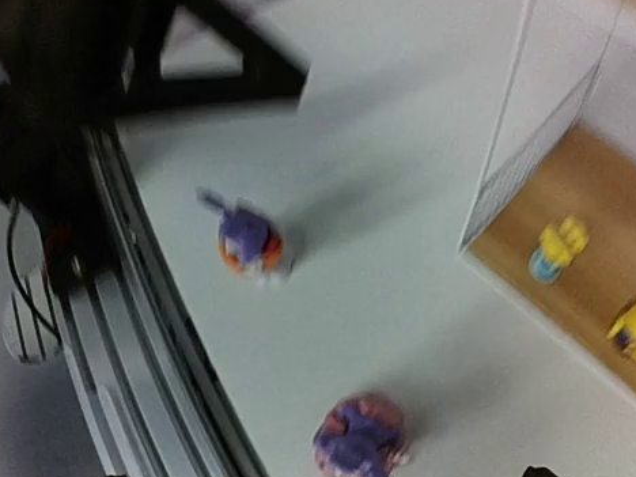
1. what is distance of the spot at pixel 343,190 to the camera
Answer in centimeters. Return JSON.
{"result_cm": 39.4}
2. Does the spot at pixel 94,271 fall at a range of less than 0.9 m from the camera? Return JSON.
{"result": true}
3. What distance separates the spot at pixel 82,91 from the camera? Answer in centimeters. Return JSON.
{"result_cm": 12.1}
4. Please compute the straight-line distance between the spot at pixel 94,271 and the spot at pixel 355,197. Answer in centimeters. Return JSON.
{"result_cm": 23.3}
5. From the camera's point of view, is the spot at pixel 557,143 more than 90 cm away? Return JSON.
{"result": false}
